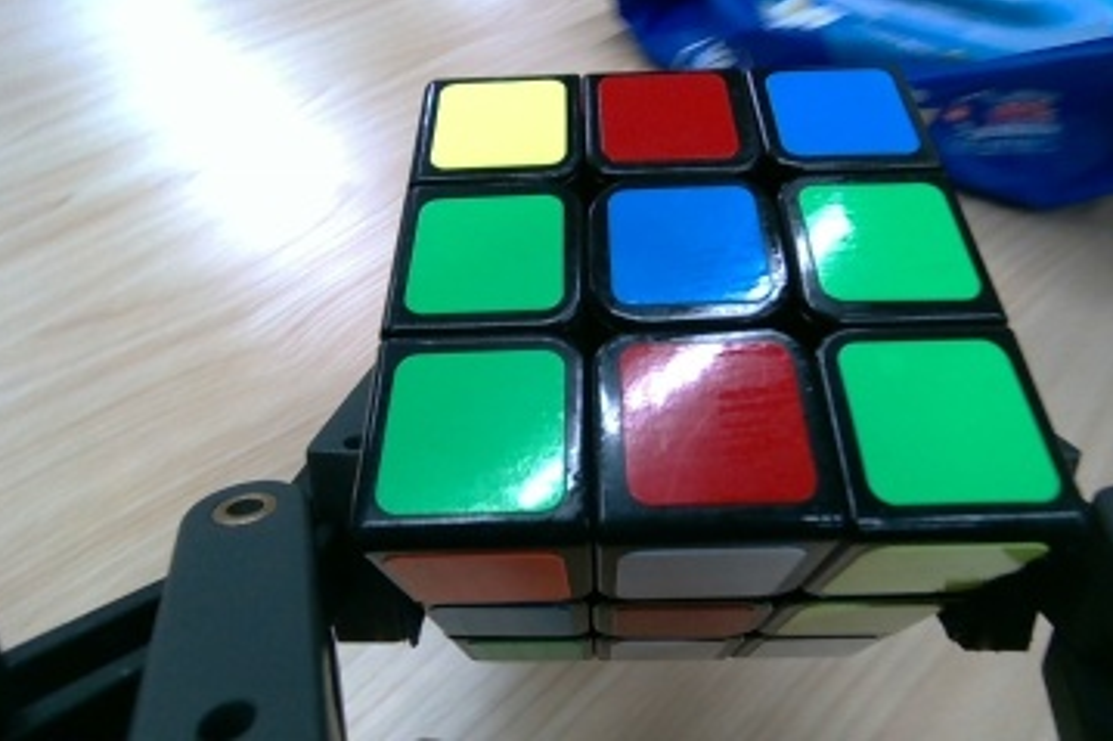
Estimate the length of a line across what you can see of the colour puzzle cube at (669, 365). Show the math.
Actual span ≈ 6.3 cm
Edges: (379, 371), (1021, 358)
Span in pixels = sqrt((1021 - 379)^2 + (371 - 358)^2) = 642 px
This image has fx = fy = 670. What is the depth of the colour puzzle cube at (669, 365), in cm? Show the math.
Distance from the camera = focal length * actual span / span in pixels = 670 * 6.3 / 642 = 6.6 cm
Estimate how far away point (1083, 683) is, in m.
0.066
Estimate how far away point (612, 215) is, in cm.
7.7
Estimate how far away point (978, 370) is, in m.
0.065
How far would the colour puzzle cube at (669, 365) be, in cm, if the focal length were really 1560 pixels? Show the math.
Distance from the camera = focal length * actual span / span in pixels = 1560 * 6.3 / 642 = 15.3 cm
